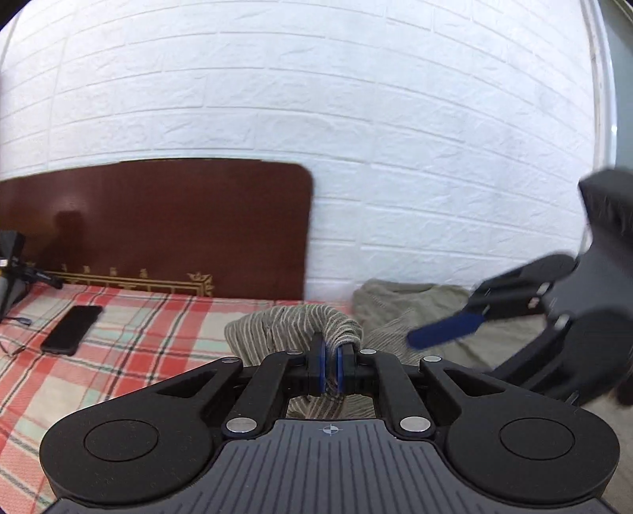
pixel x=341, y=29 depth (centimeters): 40.8
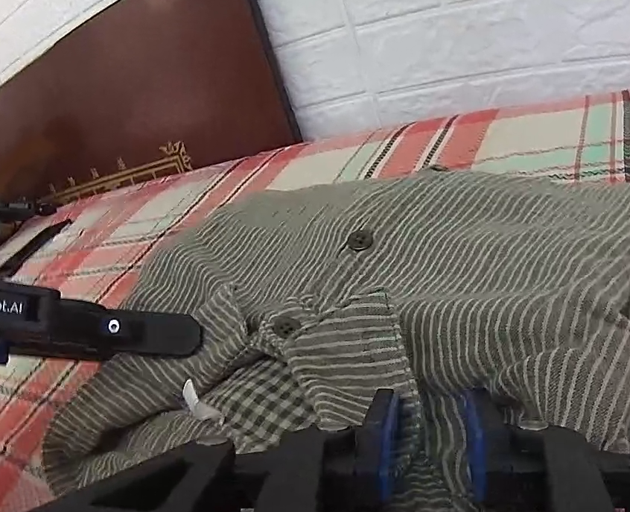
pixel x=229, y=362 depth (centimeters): 20.9
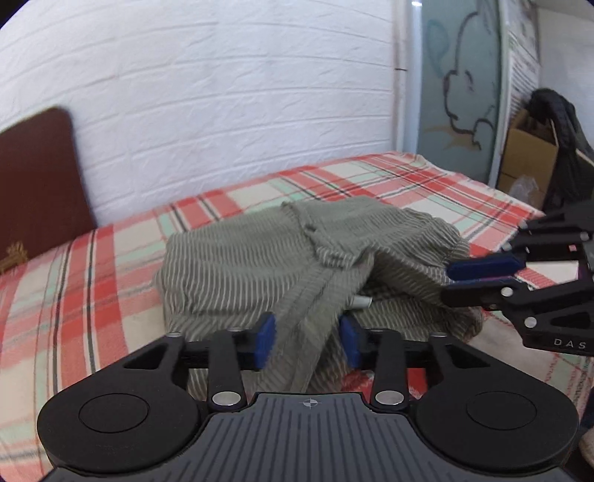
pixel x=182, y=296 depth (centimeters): 18.4
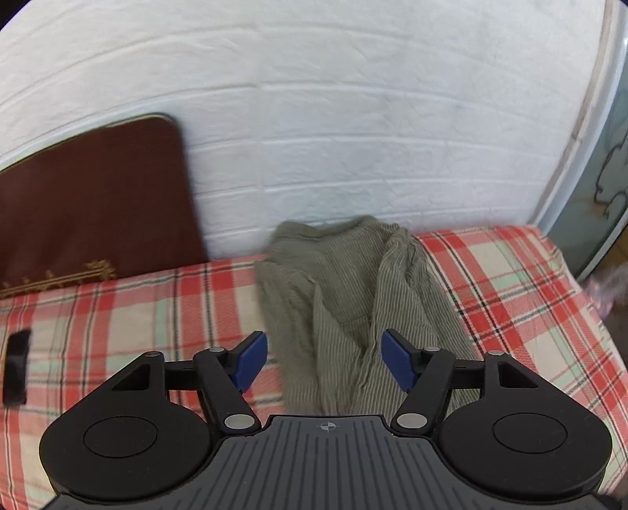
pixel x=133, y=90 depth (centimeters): 23.9
